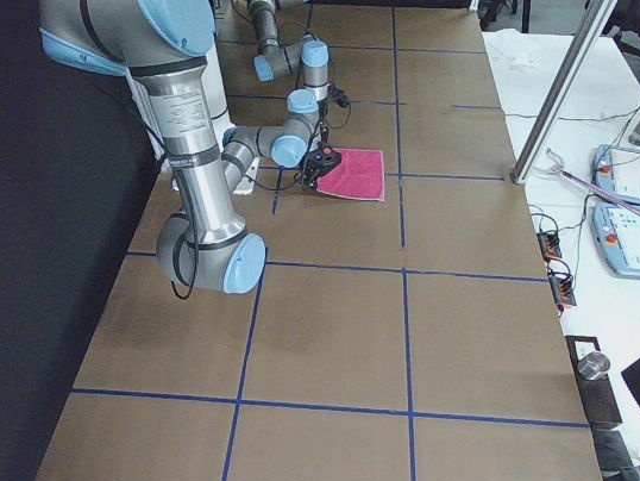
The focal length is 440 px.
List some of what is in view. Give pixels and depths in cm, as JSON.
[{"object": "silver metal cup", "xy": [595, 364], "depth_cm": 108.7}, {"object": "aluminium frame post", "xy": [597, 19], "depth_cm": 101.4}, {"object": "black office chair", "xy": [639, 24], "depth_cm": 301.0}, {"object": "long grabber stick tool", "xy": [560, 167], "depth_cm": 161.8}]
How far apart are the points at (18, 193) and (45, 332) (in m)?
0.35
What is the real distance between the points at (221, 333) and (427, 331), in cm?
52.6
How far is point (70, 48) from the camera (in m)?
0.64
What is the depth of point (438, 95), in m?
1.72
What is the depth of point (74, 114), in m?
1.09
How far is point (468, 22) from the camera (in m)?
2.06
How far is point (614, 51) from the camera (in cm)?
211.4
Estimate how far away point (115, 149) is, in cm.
133.2
